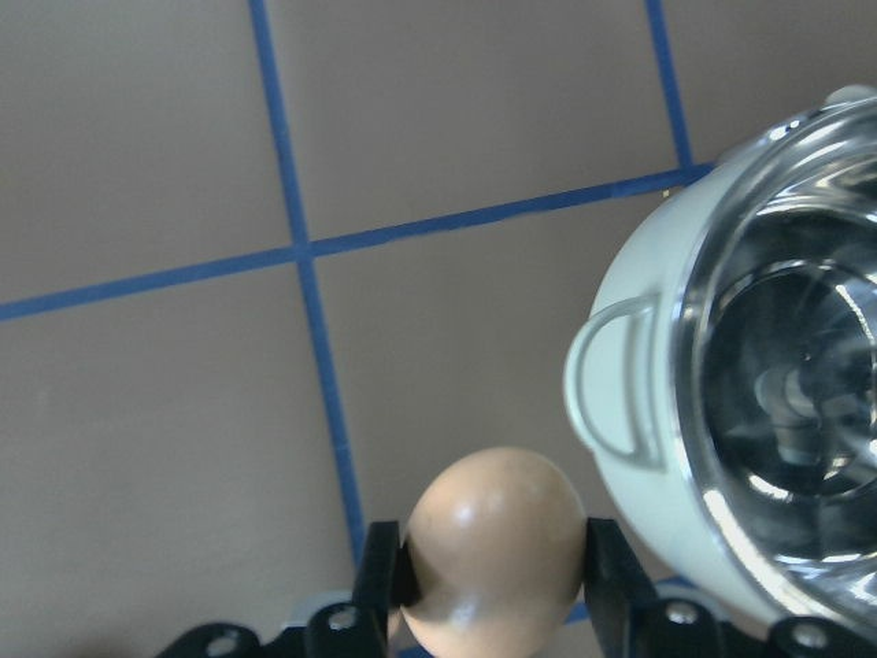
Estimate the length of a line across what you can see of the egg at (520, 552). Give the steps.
Actual size: about 4.0 cm
Opposite edges: (408, 551), (582, 554)
Size in pixels = sqrt((582 - 408)^2 + (554 - 551)^2) = 174 px
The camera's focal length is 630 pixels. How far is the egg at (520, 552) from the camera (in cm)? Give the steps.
Depth = focal length * actual size / size in pixels = 630 * 4.0 / 174 = 14.5 cm
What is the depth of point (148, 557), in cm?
35.8
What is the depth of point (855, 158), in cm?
28.2
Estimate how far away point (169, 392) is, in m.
0.36
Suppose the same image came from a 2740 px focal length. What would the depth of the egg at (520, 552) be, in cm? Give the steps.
Depth = focal length * actual size / size in pixels = 2740 * 4.0 / 174 = 63.0 cm
